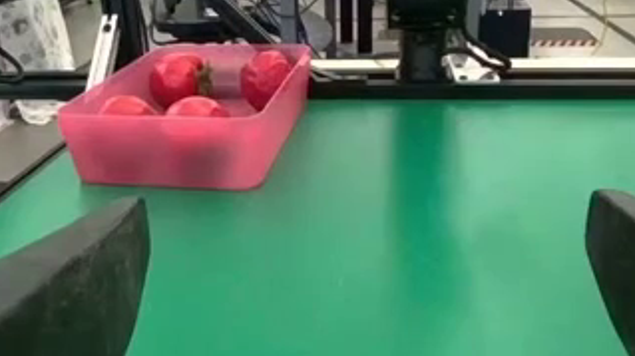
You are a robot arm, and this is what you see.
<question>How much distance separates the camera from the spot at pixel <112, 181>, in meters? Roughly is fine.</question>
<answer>0.57 meters</answer>
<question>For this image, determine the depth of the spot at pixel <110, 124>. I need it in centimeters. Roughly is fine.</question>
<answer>54 centimeters</answer>
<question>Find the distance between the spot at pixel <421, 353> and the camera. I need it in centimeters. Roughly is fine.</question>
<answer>36 centimeters</answer>
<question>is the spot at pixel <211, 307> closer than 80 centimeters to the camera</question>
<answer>yes</answer>
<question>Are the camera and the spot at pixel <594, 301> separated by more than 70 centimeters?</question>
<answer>no</answer>
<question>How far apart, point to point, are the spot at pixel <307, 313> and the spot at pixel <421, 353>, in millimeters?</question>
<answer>72 millimeters</answer>
